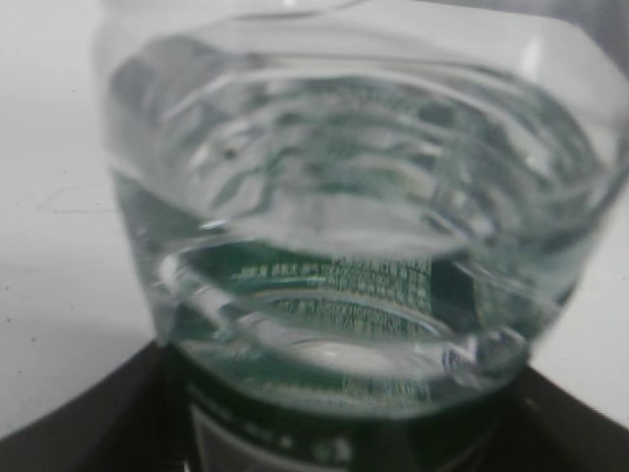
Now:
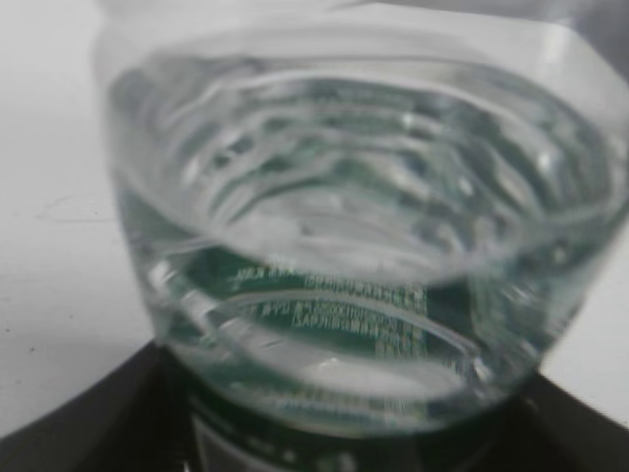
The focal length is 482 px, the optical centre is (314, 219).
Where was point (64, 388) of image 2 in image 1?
[67, 379]
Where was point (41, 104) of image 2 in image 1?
[41, 95]
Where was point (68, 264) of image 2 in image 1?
[70, 254]
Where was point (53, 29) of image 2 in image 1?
[53, 19]
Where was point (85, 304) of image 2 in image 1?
[88, 294]
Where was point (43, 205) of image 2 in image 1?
[44, 195]
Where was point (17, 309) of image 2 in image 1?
[18, 299]
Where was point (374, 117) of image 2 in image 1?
[378, 110]
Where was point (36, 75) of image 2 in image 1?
[36, 65]
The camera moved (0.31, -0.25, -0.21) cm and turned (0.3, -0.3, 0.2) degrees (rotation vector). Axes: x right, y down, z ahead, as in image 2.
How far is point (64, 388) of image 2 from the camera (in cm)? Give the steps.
In image 1: (67, 379)
Lens distortion: small
With the camera's turn undone = (67, 379) rotated by (-0.3, 0.3, -0.2) degrees = (70, 382)
Parallax in x = 70 - 64 = 6 px, too small to triangulate
Depth ~ 14.9 cm
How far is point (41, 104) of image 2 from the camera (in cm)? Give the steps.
In image 1: (41, 95)
Lens distortion: small
With the camera's turn undone = (41, 95) rotated by (-0.3, 0.3, -0.2) degrees = (44, 99)
Parallax in y = 99 - 104 = -5 px, too small to triangulate
Depth ~ 28.2 cm
